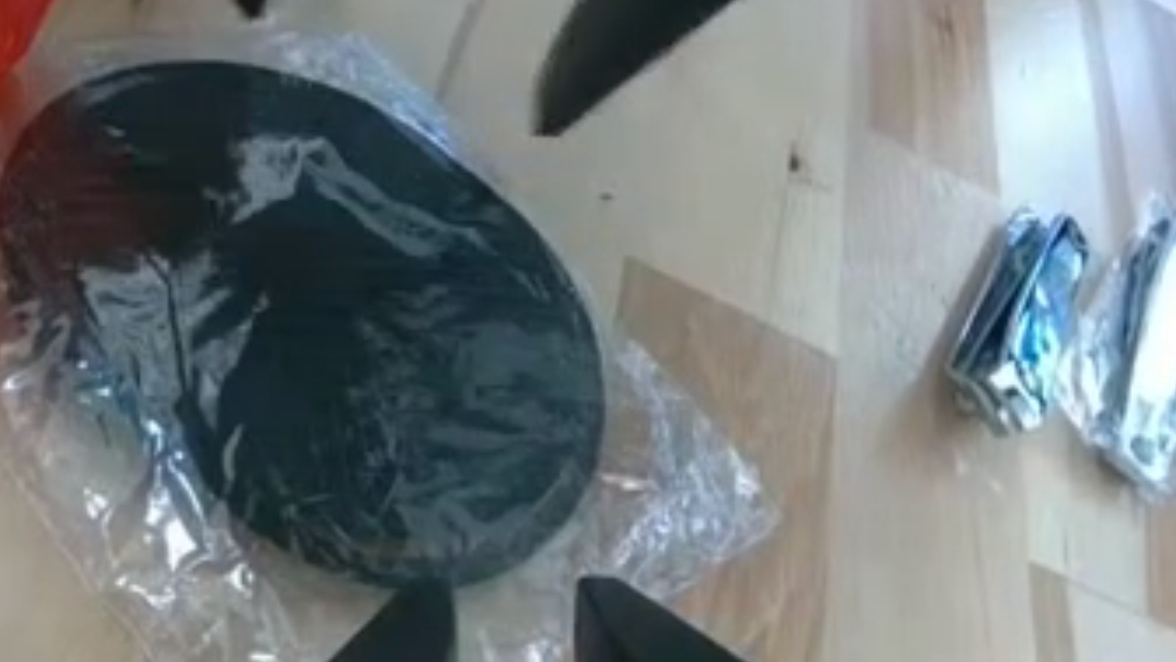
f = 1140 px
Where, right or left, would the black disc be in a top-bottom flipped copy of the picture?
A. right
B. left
B
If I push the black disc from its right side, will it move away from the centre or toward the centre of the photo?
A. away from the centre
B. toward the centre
A
